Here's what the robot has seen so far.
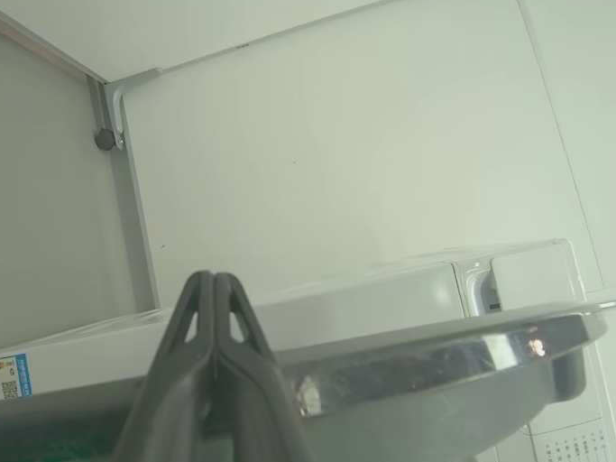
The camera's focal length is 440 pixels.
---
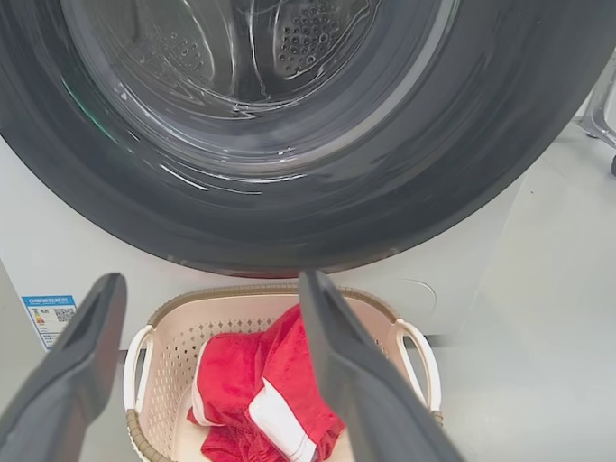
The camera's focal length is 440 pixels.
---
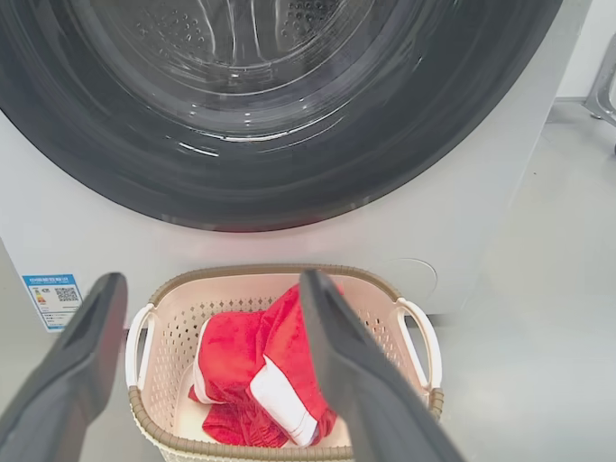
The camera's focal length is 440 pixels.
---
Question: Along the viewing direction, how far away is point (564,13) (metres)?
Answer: 0.391 metres

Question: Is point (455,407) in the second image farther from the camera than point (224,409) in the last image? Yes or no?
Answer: yes

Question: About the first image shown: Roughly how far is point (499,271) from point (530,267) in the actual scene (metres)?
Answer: 0.030 metres

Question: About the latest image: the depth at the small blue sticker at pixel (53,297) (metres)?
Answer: 0.516 metres

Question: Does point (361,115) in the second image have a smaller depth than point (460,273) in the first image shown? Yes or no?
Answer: yes

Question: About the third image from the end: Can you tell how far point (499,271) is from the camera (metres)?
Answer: 0.524 metres

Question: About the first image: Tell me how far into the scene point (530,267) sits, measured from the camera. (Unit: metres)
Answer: 0.521 metres

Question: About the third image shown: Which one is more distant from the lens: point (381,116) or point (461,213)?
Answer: point (461,213)

